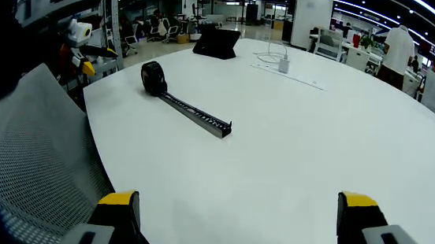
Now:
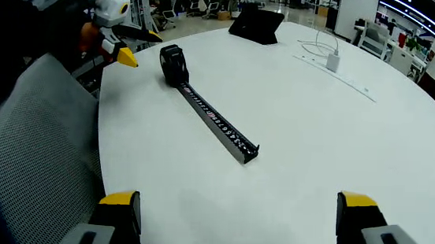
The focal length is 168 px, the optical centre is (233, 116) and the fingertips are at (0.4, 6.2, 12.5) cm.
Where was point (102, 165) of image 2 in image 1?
[106, 169]
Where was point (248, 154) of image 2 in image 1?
[224, 130]
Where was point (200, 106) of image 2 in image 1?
[180, 106]
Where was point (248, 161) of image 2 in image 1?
[225, 136]
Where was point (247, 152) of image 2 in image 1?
[223, 128]
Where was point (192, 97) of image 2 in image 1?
[173, 101]
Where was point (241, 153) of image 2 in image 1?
[219, 131]
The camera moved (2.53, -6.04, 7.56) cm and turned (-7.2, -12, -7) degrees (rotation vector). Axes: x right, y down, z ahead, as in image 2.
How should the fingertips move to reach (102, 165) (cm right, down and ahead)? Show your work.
In image 1: (106, 169)
Lens distortion: large, but it has little effect on this depth
Corrected for the turn = (106, 169) rotated by (7.2, 12, 7) degrees = (153, 130)
Disparity in x = 153 - 102 = 51 px
Pixels from centre = 153 - 233 = -80 px
Depth = (focal length * move right - pixels from centre * move ahead) / disparity = (168 * 2.53 - (-80) * 7.56) / 51 = (425.04 - (-604.8)) / 51 = 1029.84 / 51 = 20.2 cm
Right of the camera ≈ -21.2 cm
Down from the camera ≈ 8.0 cm
From the fingertips = (right, down, depth) - fingertips = (-21.2, 8.0, 20.2) - (0.4, 6.2, 12.5) = (-21.6, 1.8, 7.7) cm
Between the fingers? no
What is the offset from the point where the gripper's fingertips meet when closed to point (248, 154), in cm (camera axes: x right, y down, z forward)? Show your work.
In image 1: (224, 130)
Lens distortion: small
Corrected for the turn = (224, 130) rotated by (7.2, 12, 7) degrees = (259, 110)
Disparity in y = 110 - 154 = -44 px
Pixels from centre = 110 - 116 = -6 px
Depth = (focal length * move down - pixels from centre * move ahead) / disparity = (168 * (-6.04) - (-6) * 7.56) / (-44) = (-1014.72 - (-45.36)) / (-44) = -969.36 / (-44) = 22.0 cm
Right of the camera ≈ 2.0 cm
Down from the camera ≈ 5.1 cm
From the fingertips = (right, down, depth) - fingertips = (2.0, 5.1, 22.0) - (0.4, 6.2, 12.5) = (1.6, -1.1, 9.5) cm
Between the fingers? no
